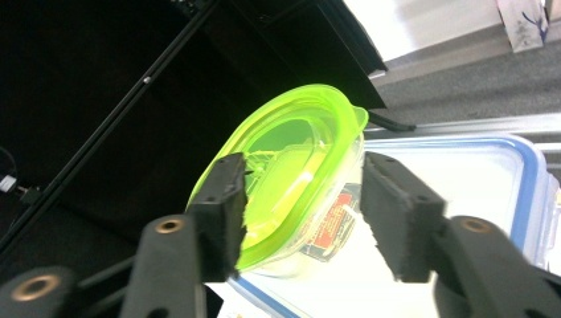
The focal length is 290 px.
What depth does the camera see point 98,123 at? In meters, please. Roughly is fine. Just the number.
=> 1.0
Estimate depth: point 446,15. In meters, please. Roughly is fine. Just the number.
=> 1.4
distance from point 294,81 to point 446,15? In meters, please. Roughly is fine. Just the number.
=> 0.8
Hey, which is nearer the camera, point 148,298 or point 263,70?
=> point 148,298
which of point 301,28 and point 294,81 does the camera see from farther away
=> point 294,81
Estimate the camera's range to point 237,49. In meters, please. Roughly is fine. Just the number.
=> 1.2
